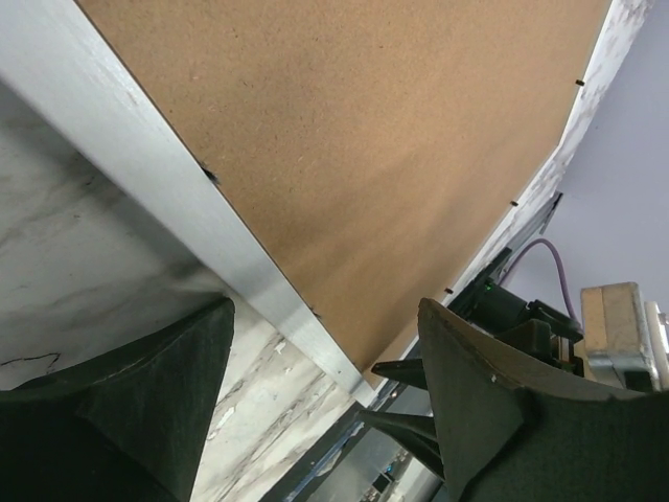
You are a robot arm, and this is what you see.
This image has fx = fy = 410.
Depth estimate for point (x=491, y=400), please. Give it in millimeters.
Close to 78 mm.

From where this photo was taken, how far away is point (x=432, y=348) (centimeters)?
Depth: 12.5 cm.

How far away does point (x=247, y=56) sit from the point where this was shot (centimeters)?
Point (x=247, y=56) sits about 9.5 cm away.

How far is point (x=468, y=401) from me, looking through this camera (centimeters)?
About 9.2 cm from the camera.

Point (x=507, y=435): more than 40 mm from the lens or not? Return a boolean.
true

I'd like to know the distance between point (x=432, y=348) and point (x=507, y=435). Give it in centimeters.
Looks like 5.4 cm.

